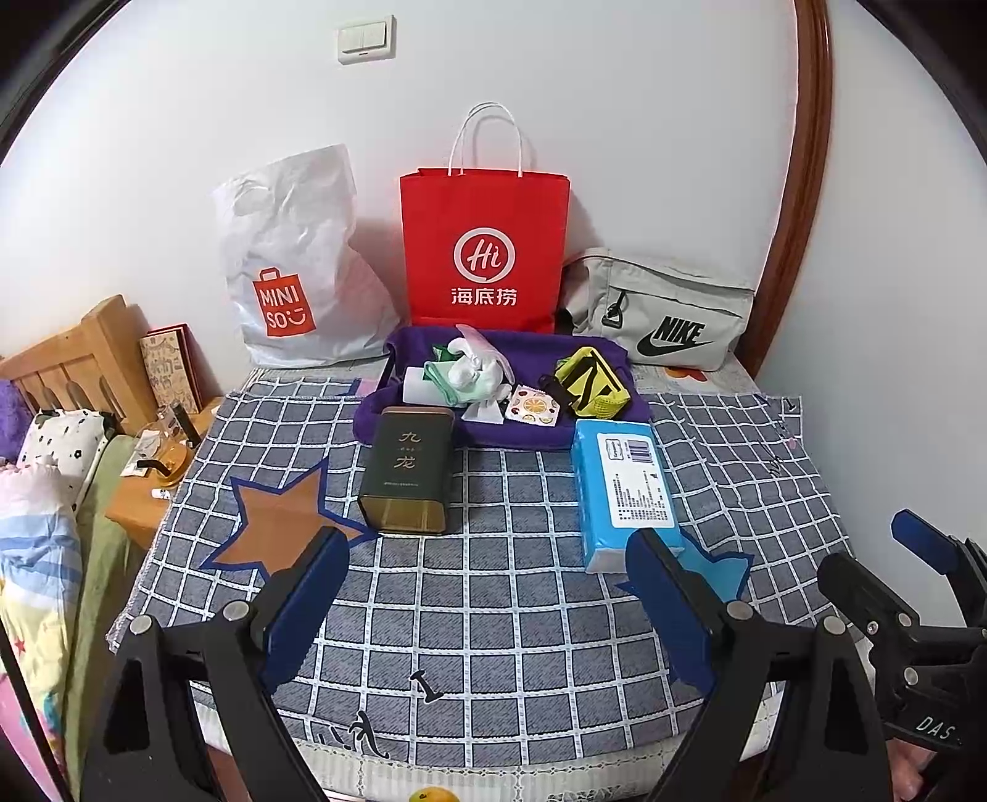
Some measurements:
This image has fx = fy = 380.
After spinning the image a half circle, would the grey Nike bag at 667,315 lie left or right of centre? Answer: left
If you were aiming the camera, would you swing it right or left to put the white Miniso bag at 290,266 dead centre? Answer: left
